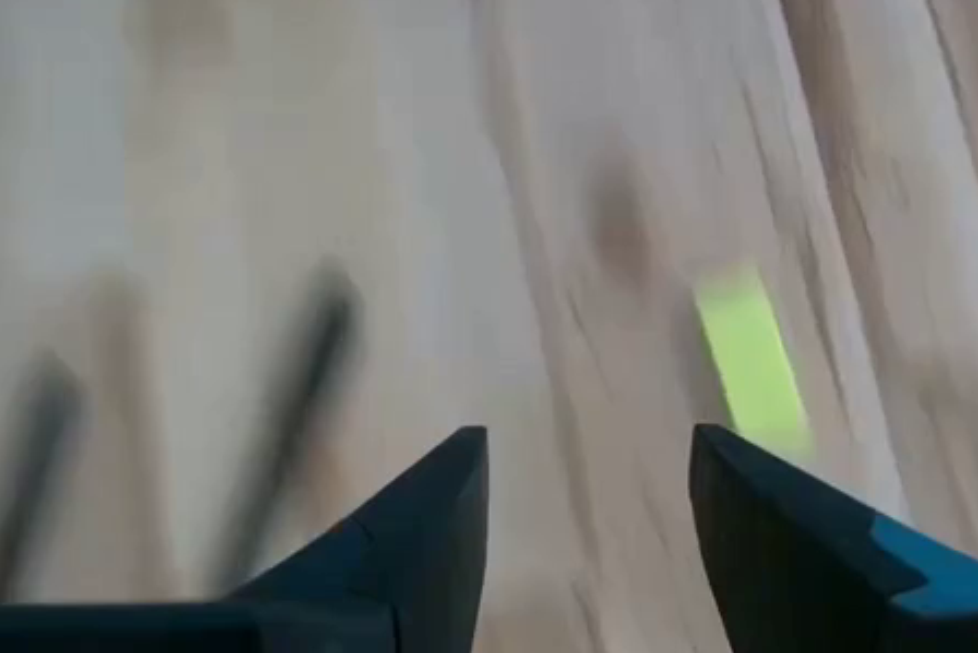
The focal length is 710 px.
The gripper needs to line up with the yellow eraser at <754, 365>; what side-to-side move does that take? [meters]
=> Right: 0.053 meters.
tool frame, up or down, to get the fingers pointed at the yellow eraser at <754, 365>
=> Down.
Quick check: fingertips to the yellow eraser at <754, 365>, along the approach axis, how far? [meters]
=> About 0.091 meters.
